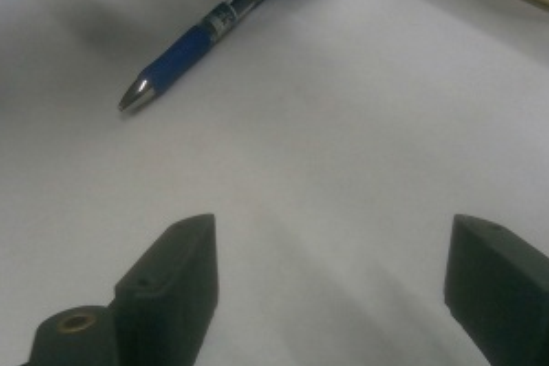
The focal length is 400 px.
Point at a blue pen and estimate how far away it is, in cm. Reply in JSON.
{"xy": [185, 53], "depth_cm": 17.9}
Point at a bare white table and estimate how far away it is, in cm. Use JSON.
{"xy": [322, 132], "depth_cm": 16.4}
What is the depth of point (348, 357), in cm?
12.0
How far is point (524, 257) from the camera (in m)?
0.075
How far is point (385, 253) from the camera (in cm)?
13.6
